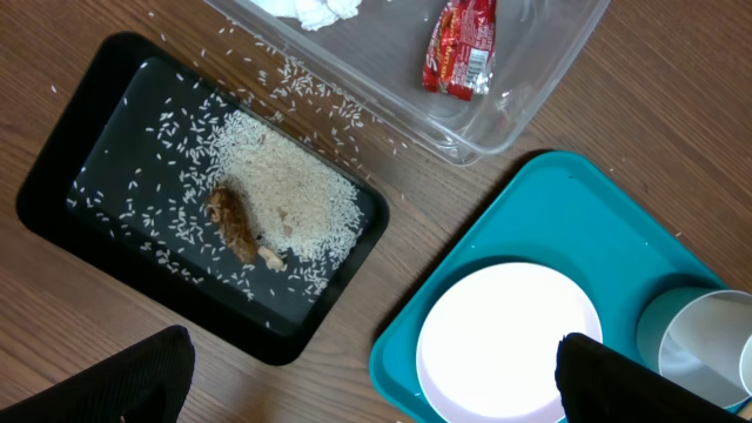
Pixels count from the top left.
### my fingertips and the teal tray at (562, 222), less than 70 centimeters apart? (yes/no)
yes

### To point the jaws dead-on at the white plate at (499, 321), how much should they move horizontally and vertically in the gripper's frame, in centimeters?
right: 12.5 centimeters; down: 19.8 centimeters

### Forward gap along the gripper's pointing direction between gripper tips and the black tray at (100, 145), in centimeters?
approx. 26.4 centimeters

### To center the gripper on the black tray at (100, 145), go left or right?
left

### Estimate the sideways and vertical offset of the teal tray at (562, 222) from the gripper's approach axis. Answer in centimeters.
right: 18.5 centimeters; down: 10.4 centimeters

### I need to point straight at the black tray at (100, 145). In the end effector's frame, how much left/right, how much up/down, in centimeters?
left: 25.1 centimeters; down: 2.4 centimeters

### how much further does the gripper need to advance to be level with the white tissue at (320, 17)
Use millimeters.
approx. 292 millimeters

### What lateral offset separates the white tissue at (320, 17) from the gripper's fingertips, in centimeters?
left: 4.8 centimeters

